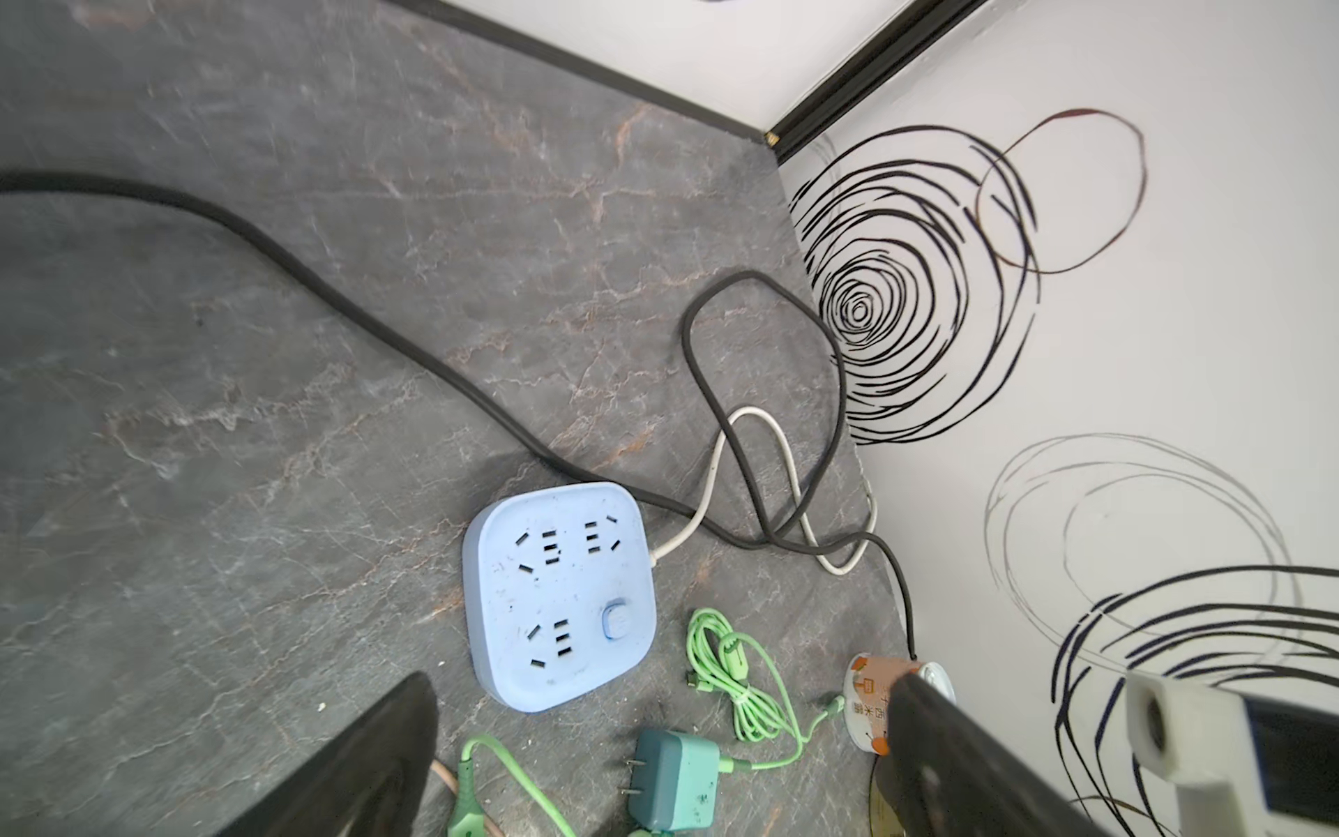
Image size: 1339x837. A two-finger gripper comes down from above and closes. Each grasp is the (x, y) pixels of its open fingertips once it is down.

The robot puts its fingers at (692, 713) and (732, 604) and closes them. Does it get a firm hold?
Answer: Yes

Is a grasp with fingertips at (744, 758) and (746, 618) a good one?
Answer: No

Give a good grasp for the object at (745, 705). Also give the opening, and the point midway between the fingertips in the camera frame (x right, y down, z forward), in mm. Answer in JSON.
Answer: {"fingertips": [[710, 716], [743, 613]], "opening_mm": 69, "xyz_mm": [44, 157, 329]}

